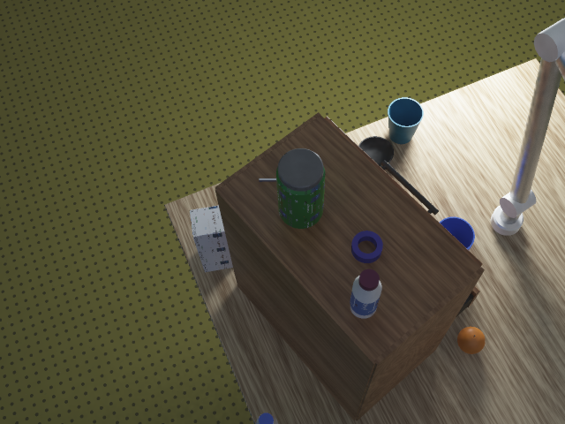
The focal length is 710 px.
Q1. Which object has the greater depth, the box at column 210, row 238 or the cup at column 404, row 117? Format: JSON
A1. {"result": "cup"}

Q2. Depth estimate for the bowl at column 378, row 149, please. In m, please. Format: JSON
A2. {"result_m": 1.85}

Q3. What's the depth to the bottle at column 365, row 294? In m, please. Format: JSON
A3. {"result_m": 1.06}

